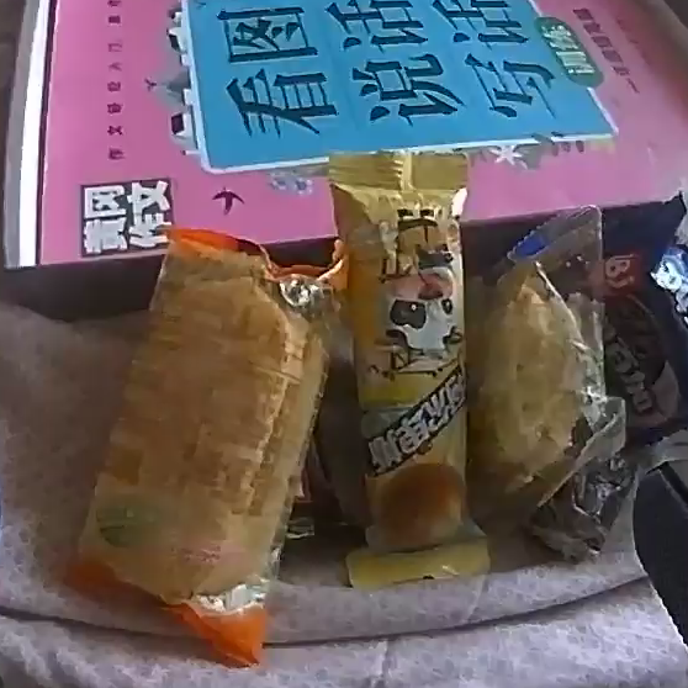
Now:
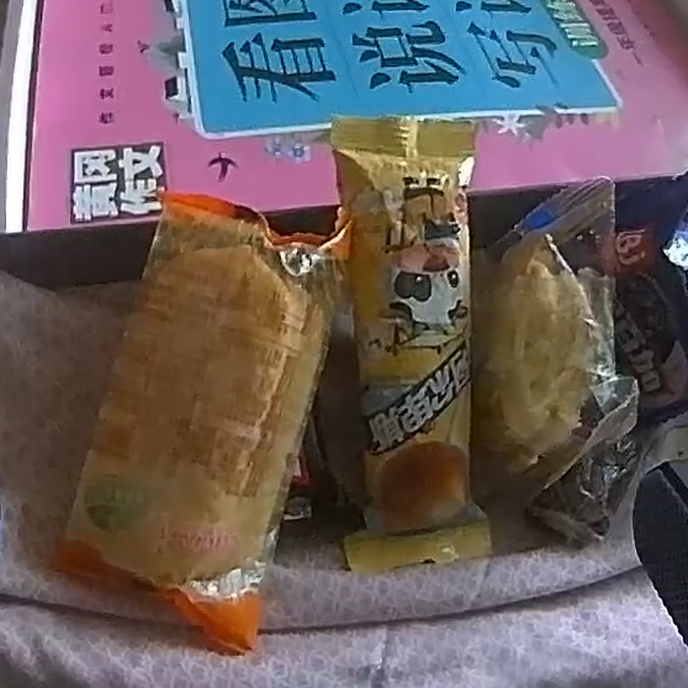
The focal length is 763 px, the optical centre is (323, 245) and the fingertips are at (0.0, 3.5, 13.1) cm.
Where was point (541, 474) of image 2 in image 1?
[536, 492]
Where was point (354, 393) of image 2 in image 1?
[353, 417]
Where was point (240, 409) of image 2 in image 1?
[244, 433]
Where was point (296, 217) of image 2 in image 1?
[296, 249]
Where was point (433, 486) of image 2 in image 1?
[431, 505]
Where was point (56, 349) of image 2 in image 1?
[69, 378]
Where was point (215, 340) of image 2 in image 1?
[220, 368]
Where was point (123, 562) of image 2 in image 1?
[135, 579]
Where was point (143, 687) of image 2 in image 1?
out of view
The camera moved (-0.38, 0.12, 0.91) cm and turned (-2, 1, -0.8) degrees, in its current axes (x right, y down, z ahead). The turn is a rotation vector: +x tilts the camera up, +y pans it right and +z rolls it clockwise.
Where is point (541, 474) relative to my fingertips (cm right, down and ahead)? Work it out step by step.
In image 1: (536, 492)
Lens distortion: large, but it mostly cancels out here
Corrected for the turn = (536, 492) rotated by (2, -1, 0.8) degrees = (516, 465)
Parallax in x = 516 - 541 = -25 px
Pixels from centre = 516 - 323 = 193 px
Depth = (focal length * move right - pixels from centre * move ahead) / parallax = (763 * (-0.38) - 193 * 0.91) / (-25) = (-289.94 - 175.63) / (-25) = -465.57 / (-25) = 18.6 cm
Right of the camera ≈ 5.7 cm
Down from the camera ≈ 5.9 cm
Offset = (right, down, depth) - fingertips = (5.7, 5.9, 18.6) - (0.0, 3.5, 13.1) = (5.7, 2.4, 5.5) cm
Would the fingertips close on that exact spot? no
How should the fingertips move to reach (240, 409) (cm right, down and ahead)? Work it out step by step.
In image 1: (244, 433)
Lens distortion: too large to triangulate
Depth ≈ 16.3 cm
Right of the camera = (x - centre x) * depth / focal length = (240 - 323) * 16.3 / 763 = -1.8 cm
Down from the camera = (y - centre y) * depth / focal length = (409 - 245) * 16.3 / 763 = 3.5 cm
Offset = (right, down, depth) - fingertips = (-1.8, 3.5, 16.3) - (0.0, 3.5, 13.1) = (-1.8, 0.0, 3.2) cm
Would the fingertips close on that exact spot? no
